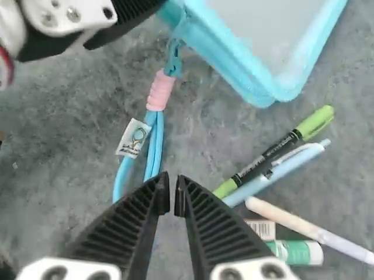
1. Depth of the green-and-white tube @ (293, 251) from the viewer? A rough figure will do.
228 millimeters
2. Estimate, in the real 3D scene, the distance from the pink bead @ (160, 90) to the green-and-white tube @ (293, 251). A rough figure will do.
178 millimeters
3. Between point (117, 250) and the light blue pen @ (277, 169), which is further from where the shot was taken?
The light blue pen @ (277, 169)
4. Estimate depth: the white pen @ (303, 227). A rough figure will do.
238 millimeters
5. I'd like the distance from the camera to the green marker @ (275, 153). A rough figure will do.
237 millimeters
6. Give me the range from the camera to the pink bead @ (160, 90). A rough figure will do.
215 millimeters
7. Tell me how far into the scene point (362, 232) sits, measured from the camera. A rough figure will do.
255 millimeters
